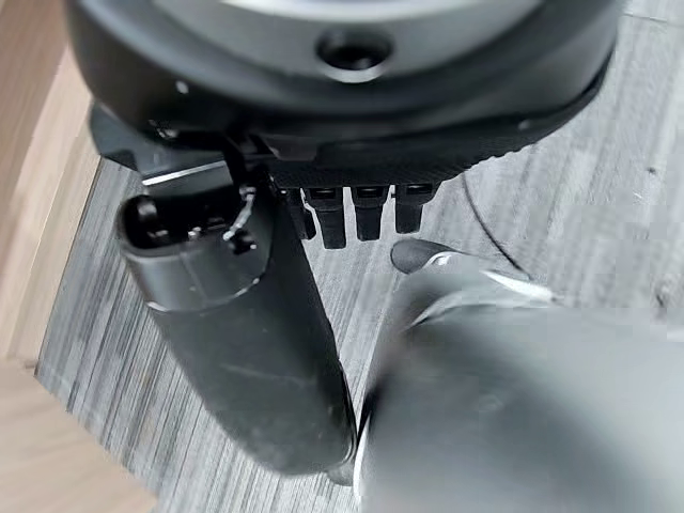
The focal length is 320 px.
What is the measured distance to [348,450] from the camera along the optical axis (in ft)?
0.331

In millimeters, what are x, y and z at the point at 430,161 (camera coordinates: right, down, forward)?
(18, -21, 65)

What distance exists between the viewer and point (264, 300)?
0.066 m

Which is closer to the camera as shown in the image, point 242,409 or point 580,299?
point 242,409

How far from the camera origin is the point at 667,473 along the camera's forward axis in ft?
0.239

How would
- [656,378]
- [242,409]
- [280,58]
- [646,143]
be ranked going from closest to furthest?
[280,58] → [242,409] → [656,378] → [646,143]

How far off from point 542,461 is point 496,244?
0.445 m

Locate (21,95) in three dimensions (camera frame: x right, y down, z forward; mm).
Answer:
(-538, -288, 530)

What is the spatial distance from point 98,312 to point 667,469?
76.9cm

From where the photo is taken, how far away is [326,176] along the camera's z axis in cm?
7.2

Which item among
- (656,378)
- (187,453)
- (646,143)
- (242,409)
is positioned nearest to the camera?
(242,409)

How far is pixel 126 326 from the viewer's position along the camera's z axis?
24.22 inches

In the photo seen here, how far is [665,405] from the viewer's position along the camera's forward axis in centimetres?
9.4

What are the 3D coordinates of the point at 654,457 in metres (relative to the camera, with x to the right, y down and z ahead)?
(0.077, 0.047, 0.078)

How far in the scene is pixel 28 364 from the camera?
623mm

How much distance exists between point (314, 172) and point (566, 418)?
0.099 metres

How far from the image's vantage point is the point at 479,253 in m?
0.486

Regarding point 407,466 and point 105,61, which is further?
point 407,466

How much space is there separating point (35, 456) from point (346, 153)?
2.218 feet

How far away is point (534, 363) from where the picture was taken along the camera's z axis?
4.66 inches

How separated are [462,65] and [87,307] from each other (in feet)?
2.534

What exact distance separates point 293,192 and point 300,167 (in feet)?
0.125

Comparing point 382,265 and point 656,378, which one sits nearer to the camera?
point 656,378
